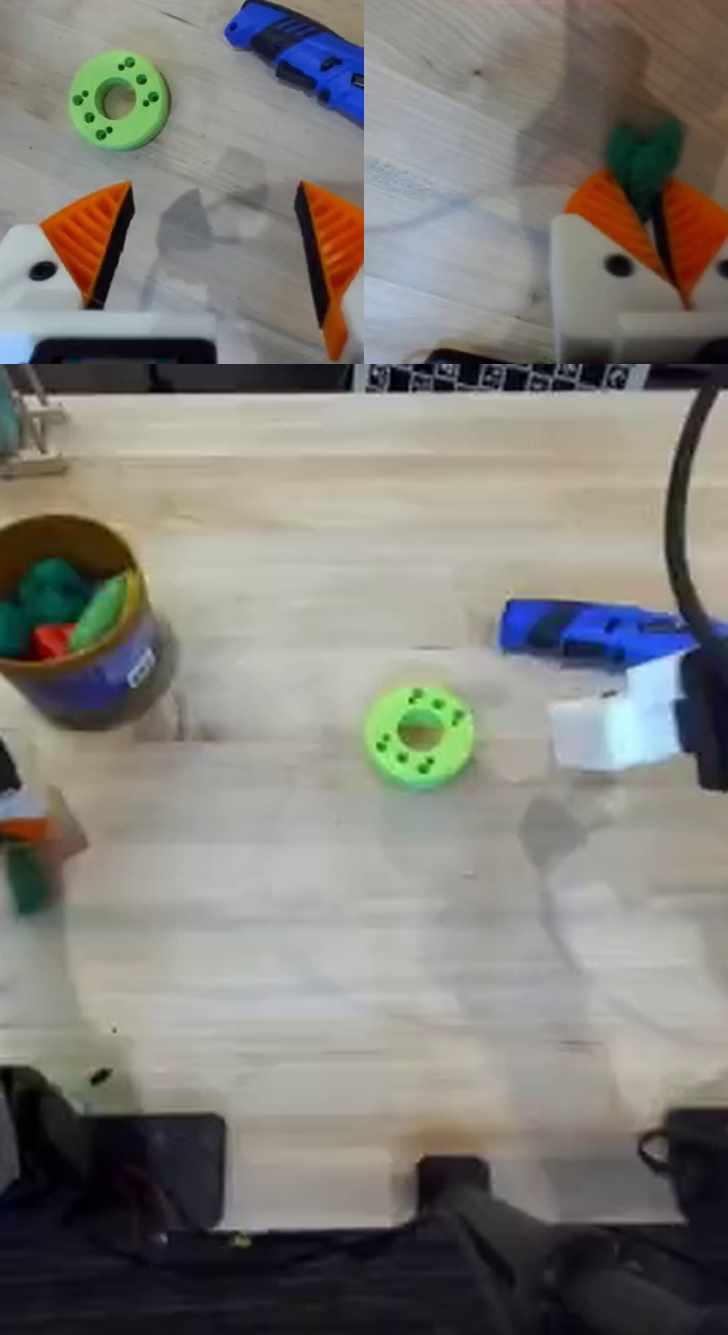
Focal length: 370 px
1. Of the spot at pixel 285,65 and the spot at pixel 10,58, which sits deeper in the scene? Reply in plain English.
I think the spot at pixel 10,58.
2. Quick one: depth of the spot at pixel 349,60? Reply in plain English.
26.7cm, roughly.
3. Estimate depth: the spot at pixel 355,20. Reply in plain English.
Approximately 31.9cm.
4. Distance from the spot at pixel 142,232 to the green disc located at 118,100? Reply in plain English.
approx 12.4cm
5. Depth of the spot at pixel 142,232 from the viewer? Reply in plain English.
Looks like 34.2cm.
6. What distance separates the spot at pixel 214,276 from the camera? Reply in plain English.
The depth is 33.0cm.
7. Does the gap between the lens and the green disc located at 118,100 exceed 48cm? True or false?
false
8. In this picture, how far from the camera is the spot at pixel 232,14? Reply in plain English.
That's 33.7cm.
